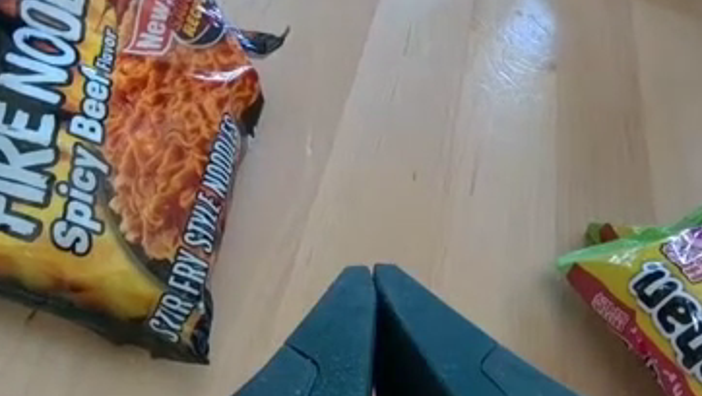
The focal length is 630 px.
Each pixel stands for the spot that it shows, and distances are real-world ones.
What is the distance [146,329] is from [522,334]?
0.130m

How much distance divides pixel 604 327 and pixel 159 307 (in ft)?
0.535

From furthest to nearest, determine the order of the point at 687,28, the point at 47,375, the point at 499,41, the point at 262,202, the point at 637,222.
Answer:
the point at 687,28 → the point at 499,41 → the point at 637,222 → the point at 262,202 → the point at 47,375

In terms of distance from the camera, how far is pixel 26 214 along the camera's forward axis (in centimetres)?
15.5

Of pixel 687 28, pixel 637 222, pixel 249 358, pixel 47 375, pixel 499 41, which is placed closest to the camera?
pixel 47 375

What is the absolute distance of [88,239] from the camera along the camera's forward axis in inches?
6.19

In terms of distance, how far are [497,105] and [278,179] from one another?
0.385 ft

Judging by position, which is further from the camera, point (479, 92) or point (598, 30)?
point (598, 30)

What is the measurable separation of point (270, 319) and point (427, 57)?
0.154 metres

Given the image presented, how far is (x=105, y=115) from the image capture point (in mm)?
173

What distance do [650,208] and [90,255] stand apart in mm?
234

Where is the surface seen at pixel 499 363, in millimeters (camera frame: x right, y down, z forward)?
(16, 18, 71)

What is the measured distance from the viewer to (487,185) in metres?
0.260

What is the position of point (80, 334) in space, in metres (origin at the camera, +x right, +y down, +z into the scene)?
(-0.077, 0.039, 0.175)

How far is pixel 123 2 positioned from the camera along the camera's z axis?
192 millimetres

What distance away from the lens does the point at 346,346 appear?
0.244 ft

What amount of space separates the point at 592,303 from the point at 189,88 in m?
0.153

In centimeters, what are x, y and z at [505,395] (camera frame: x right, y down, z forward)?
(1.5, 2.0, 6.4)

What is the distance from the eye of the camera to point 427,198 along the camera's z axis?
0.805 ft

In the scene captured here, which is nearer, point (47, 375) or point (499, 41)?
point (47, 375)

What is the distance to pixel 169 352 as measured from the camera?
0.167 meters

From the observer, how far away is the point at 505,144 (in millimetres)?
277

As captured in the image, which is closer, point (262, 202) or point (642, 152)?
point (262, 202)
